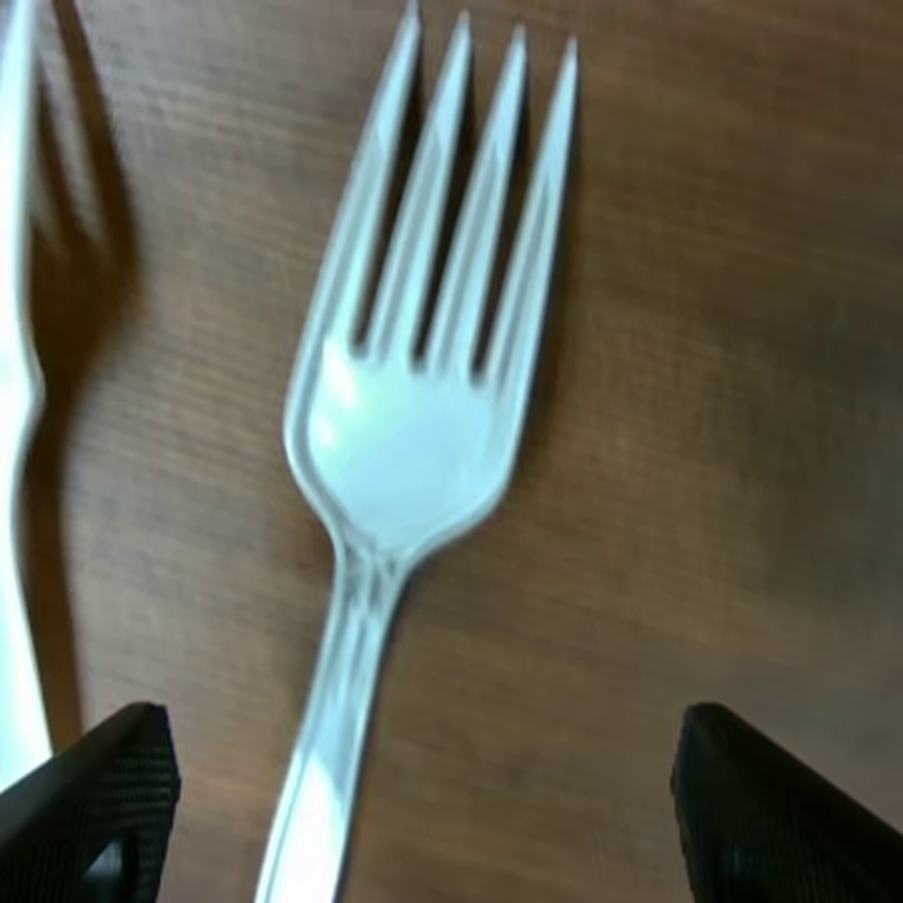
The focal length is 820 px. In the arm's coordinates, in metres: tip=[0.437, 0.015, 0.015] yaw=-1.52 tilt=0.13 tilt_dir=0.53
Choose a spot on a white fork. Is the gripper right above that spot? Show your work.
White fork: pixel (400, 417)
Where the gripper would land: (437, 624)
Error right in the picture ~ -0.004 m
Error up in the picture ~ 0.035 m
Picture right, in the arm's axes = (cos(yaw), sin(yaw)) = (cos(-1.52), sin(-1.52)) = (0.051, -0.999)
Picture up, in the arm's axes = (-sin(yaw), cos(yaw)) = (0.999, 0.051)
Move = error right * picture right + error up * picture up = -0.004 * (0.051, -0.999) + 0.035 * (0.999, 0.051) = (0.035, 0.006) m
New position = tip + move = (0.437, 0.015) + (0.035, 0.006) = (0.472, 0.021) m
Distance to move = sqrt(0.035**2 + 0.006**2) = 0.036 m
Lined up (within 0.02 m)? 0.036 >= 0.02, so no
